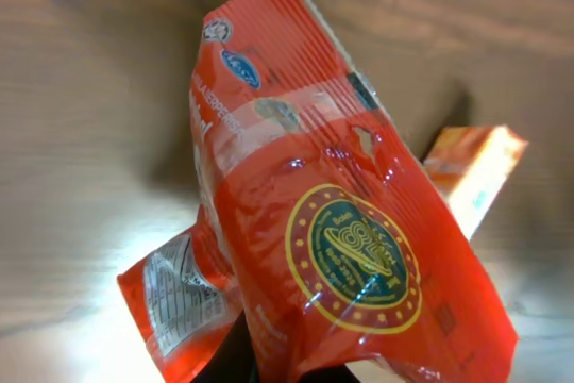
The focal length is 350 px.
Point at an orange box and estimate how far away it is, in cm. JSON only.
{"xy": [476, 152], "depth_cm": 21.0}
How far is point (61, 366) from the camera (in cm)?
21.8
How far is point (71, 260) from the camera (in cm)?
20.8
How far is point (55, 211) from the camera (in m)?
0.201
